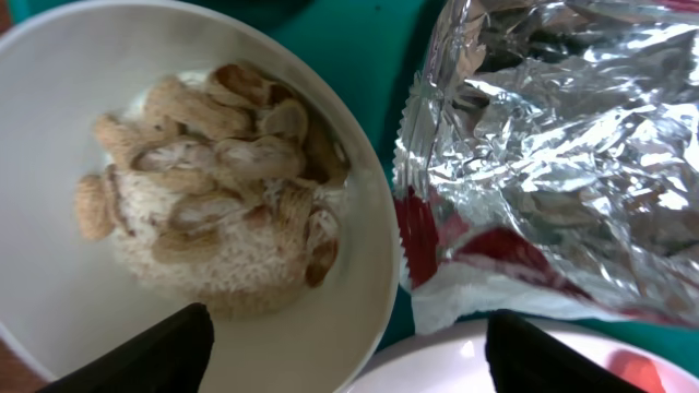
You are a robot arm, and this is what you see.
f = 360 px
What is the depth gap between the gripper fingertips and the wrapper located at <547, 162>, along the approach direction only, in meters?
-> 0.013 m
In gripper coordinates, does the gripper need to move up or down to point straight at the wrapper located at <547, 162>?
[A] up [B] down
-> A
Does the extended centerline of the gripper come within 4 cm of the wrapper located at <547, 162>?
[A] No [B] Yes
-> A
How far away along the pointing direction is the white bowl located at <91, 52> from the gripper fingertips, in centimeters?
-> 2.3 cm
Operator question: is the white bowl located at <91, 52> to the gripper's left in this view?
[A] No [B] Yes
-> B
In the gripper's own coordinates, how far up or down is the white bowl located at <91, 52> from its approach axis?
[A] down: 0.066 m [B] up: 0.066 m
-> B
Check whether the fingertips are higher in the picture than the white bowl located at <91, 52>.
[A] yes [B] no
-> B
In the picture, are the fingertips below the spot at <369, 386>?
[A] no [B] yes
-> A
